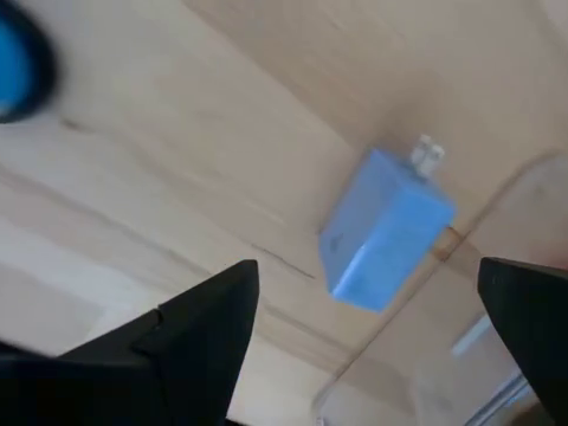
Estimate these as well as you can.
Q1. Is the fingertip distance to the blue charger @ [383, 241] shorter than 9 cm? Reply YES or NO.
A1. YES

